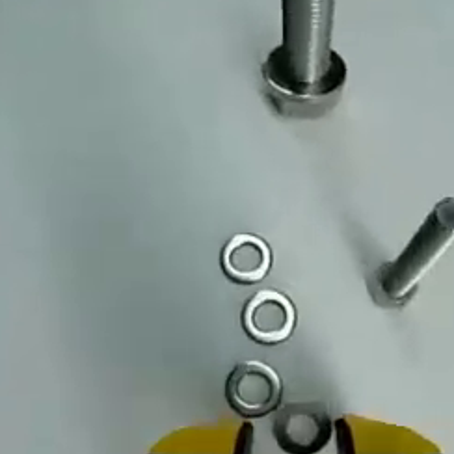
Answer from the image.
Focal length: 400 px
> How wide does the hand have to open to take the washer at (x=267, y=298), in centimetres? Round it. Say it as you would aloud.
two centimetres
